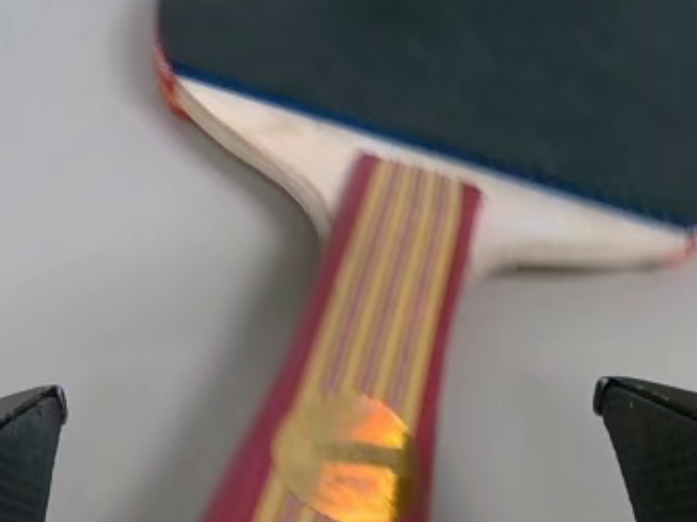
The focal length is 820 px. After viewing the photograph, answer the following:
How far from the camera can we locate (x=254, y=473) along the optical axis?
0.110m

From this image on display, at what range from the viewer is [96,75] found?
20.1 centimetres

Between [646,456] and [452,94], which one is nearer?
[646,456]

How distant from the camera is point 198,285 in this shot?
161mm

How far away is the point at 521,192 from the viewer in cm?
17.3

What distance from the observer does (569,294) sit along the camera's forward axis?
7.20 inches

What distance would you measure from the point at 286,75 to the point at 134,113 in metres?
0.039

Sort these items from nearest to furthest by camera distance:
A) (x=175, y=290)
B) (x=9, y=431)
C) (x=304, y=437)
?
(x=9, y=431) < (x=304, y=437) < (x=175, y=290)

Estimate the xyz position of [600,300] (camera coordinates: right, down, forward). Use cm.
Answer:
(5.4, 0.9, 18.3)

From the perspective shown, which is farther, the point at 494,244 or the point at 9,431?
the point at 494,244

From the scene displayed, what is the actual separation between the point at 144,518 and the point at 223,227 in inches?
2.73

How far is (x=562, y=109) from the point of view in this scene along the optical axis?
197 mm

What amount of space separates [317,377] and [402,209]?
0.143 ft

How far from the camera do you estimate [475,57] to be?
0.204m

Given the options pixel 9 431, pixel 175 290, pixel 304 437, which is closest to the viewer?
pixel 9 431

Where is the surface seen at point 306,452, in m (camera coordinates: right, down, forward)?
(-0.006, 0.027, 0.113)

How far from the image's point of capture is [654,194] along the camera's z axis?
182 millimetres

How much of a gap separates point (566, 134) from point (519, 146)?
0.045ft

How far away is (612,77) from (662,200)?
0.042m

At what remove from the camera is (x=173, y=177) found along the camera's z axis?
181mm

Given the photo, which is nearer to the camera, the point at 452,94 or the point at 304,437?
the point at 304,437

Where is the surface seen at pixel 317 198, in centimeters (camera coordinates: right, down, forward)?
(-0.6, -1.2, 16.5)

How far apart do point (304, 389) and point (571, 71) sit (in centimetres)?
12.3
